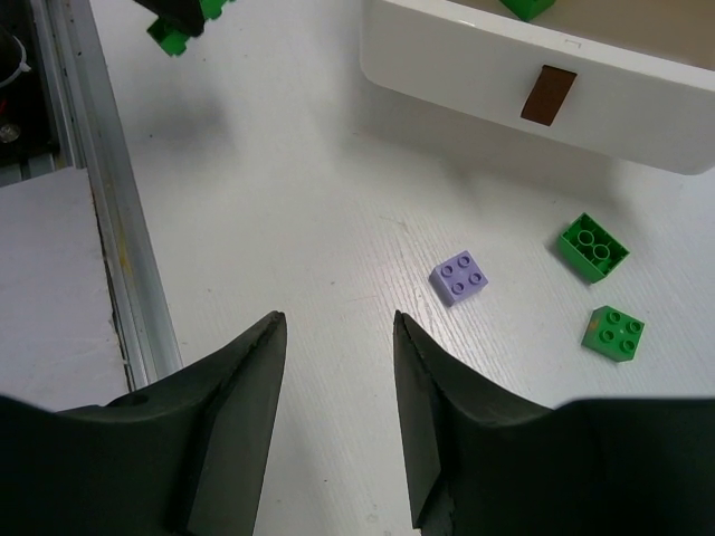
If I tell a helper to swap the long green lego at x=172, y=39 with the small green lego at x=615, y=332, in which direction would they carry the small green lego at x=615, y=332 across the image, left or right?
left
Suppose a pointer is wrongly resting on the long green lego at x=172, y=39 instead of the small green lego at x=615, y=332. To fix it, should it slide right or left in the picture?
right
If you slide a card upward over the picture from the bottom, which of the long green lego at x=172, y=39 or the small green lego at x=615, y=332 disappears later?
the long green lego
